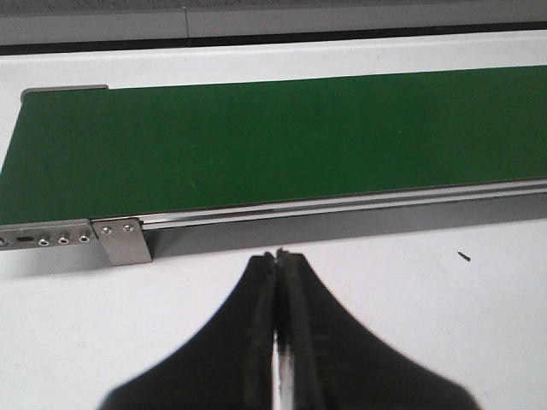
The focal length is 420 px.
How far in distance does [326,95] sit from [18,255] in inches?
12.61

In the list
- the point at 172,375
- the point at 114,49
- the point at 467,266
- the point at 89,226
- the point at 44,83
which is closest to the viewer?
the point at 172,375

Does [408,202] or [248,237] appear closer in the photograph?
[408,202]

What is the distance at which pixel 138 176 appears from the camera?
1.135 ft

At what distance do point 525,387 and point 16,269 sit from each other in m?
0.43

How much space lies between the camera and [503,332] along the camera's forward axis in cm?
35.6

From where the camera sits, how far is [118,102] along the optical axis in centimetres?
39.8

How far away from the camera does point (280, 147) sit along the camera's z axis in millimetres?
374

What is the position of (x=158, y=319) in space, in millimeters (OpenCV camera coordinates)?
(-95, 109, 345)

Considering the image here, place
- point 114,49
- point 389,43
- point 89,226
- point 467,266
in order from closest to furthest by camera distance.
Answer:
point 89,226
point 467,266
point 114,49
point 389,43

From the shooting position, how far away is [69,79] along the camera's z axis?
1.699 feet

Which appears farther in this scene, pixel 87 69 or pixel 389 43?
pixel 389 43

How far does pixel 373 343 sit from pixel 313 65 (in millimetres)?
529

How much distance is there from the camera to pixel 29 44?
0.55 meters

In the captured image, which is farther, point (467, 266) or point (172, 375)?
point (467, 266)

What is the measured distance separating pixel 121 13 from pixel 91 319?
377mm

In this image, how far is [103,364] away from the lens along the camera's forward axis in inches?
12.65

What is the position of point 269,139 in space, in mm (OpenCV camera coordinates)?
(-4, -42, 380)

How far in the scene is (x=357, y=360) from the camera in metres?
0.07

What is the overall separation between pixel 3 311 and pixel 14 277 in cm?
3.0

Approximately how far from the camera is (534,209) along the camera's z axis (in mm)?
439

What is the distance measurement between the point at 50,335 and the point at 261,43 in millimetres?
441

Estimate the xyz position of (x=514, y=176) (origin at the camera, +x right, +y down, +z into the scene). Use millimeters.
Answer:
(207, -8, 365)
